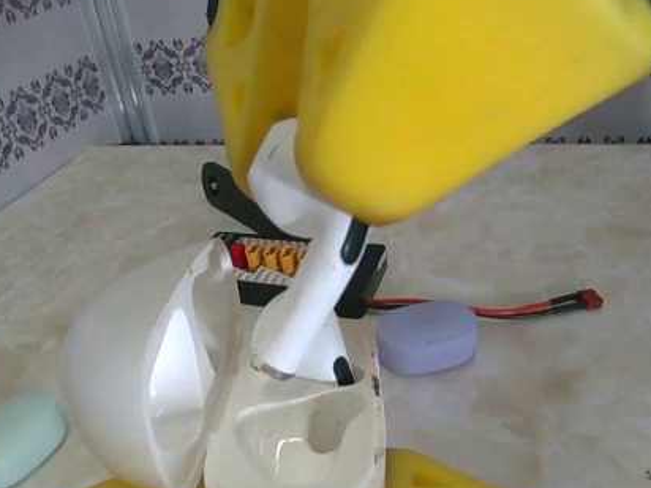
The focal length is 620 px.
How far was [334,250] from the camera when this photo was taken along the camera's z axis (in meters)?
0.07

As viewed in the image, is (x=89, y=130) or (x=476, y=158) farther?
(x=89, y=130)

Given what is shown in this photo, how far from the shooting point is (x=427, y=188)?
0.235ft

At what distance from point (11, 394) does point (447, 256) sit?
12.44 inches

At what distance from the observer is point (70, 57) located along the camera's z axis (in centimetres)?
74.4

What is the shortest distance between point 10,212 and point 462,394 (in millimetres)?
514

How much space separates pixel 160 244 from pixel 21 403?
218mm

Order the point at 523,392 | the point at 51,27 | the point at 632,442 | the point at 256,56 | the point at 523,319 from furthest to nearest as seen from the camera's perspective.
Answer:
the point at 51,27, the point at 523,319, the point at 523,392, the point at 632,442, the point at 256,56

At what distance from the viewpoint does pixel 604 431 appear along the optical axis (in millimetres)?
312

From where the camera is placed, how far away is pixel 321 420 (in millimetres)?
76

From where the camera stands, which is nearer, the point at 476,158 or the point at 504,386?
the point at 476,158

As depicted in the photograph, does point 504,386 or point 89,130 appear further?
point 89,130

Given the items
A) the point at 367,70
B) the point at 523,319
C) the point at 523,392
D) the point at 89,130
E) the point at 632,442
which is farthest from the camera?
the point at 89,130

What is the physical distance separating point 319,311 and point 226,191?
496mm

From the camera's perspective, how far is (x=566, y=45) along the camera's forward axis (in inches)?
2.50

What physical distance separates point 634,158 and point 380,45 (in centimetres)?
57.6

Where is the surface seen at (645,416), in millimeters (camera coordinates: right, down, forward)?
(162, 87, 318)

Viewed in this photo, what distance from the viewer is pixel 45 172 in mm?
709

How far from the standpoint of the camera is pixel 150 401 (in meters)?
0.06

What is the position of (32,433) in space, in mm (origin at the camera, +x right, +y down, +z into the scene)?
(-160, 103, 328)

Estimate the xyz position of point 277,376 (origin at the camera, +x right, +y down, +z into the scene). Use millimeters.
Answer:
(-6, 17, 81)

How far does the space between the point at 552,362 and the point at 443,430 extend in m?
0.08

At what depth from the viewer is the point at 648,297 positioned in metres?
0.40
